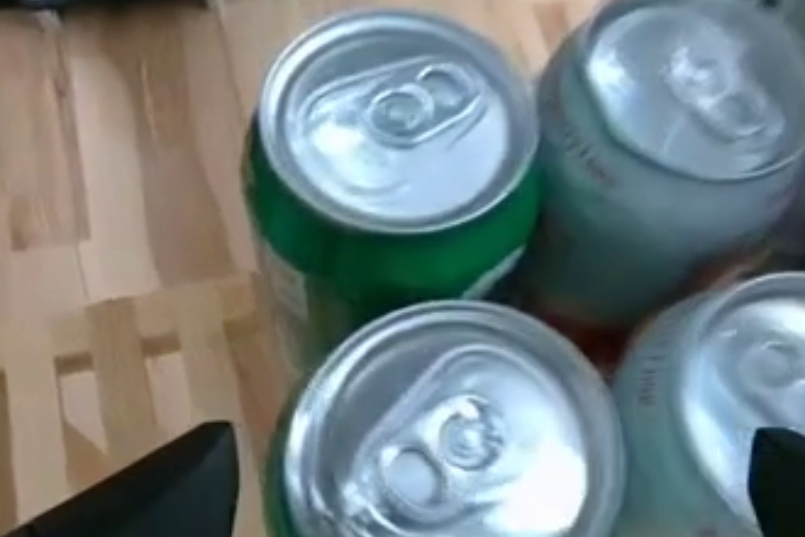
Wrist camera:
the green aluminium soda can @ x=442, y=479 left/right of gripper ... Left
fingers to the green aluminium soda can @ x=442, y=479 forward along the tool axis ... 0.4 in
